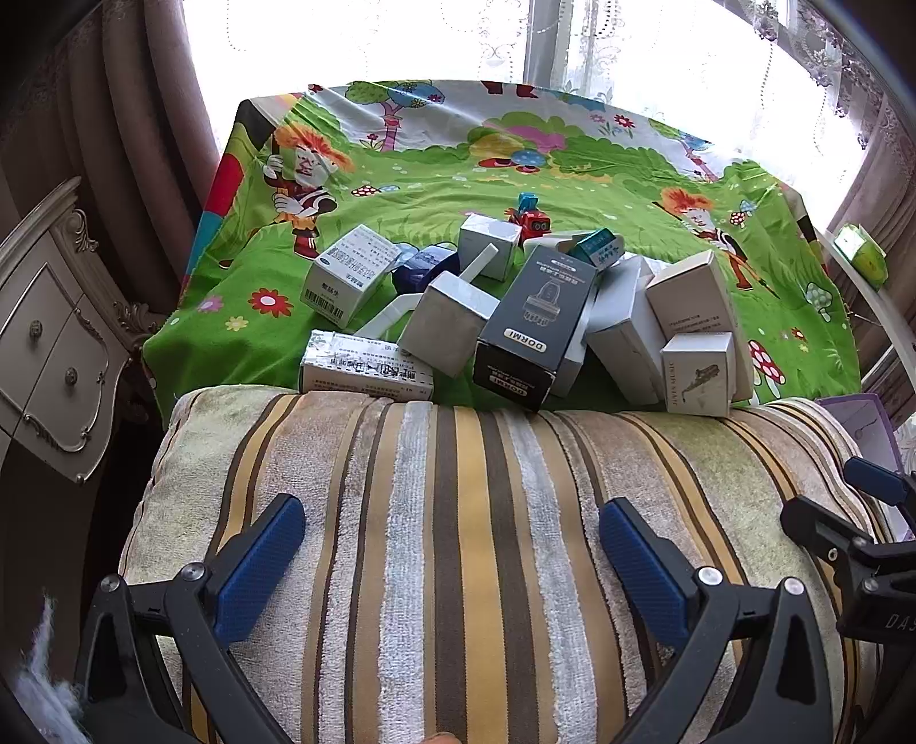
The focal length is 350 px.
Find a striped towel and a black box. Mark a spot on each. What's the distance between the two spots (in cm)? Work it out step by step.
Striped towel: at (458, 515), depth ≈ 10.5 cm
Black box: at (530, 327), depth ≈ 15.6 cm
Gap in the image plane ≈ 7.6 cm
Depth gap = 15.6 − 10.5 = 5.1 cm
Distance = √(gap in the image plane² + depth gap²) = √(7.6² + 5.1²) = 9.2 cm
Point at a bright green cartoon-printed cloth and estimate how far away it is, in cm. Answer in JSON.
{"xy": [573, 172], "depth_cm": 45.4}
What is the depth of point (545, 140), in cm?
46.5
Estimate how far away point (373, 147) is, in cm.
41.7
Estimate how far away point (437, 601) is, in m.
0.085
